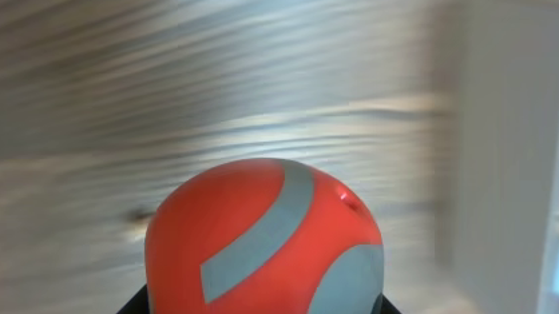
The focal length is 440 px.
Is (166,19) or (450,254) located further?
(450,254)

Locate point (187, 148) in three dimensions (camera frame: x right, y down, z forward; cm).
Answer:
(-5.0, -0.4, 23.4)

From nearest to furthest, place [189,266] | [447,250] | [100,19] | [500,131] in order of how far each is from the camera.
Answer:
[189,266] → [100,19] → [500,131] → [447,250]

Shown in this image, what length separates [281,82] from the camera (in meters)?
0.229

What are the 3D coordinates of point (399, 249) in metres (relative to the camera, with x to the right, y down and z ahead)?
(0.080, 0.062, 0.295)

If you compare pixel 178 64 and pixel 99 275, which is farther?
pixel 99 275

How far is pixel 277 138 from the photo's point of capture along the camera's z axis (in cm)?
24.2

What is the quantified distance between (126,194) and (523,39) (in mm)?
236

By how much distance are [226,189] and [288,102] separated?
0.167 m

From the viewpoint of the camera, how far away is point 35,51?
0.198m

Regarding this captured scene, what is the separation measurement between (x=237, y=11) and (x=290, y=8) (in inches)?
1.05

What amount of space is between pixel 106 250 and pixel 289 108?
13.4cm

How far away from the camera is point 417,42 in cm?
23.4

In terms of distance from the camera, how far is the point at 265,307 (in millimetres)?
63

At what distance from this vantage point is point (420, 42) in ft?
0.769

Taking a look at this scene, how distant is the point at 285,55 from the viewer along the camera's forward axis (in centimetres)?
22.3

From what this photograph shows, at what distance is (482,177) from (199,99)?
0.176 metres

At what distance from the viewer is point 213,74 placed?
0.219 m

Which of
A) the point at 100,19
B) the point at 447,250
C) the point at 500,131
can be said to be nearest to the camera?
the point at 100,19

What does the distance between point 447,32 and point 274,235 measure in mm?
207

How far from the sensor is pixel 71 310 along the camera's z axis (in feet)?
0.867

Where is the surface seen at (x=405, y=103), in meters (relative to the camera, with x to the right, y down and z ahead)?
(0.072, -0.031, 0.249)

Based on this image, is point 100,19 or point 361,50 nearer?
point 100,19
